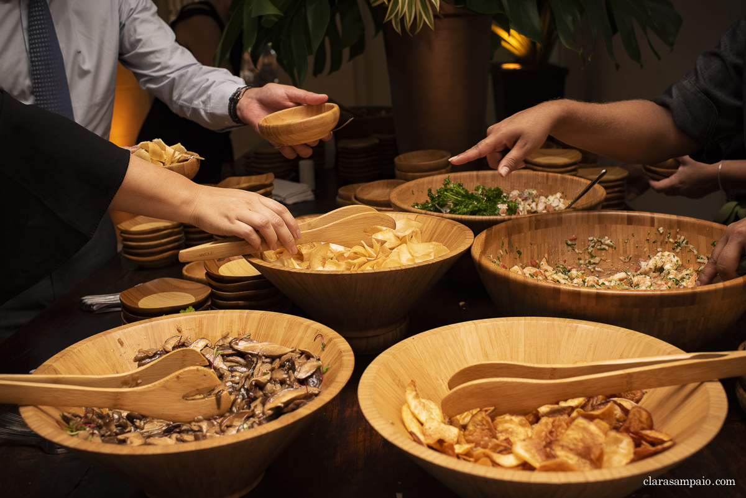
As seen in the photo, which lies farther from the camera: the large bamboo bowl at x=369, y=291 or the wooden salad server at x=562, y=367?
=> large bamboo bowl
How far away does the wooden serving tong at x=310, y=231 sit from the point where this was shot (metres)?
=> 1.004
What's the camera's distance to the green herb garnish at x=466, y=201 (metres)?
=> 1.125
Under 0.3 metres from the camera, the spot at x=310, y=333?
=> no
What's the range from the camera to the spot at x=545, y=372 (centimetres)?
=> 73.2
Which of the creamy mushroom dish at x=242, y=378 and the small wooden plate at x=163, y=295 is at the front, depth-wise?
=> creamy mushroom dish
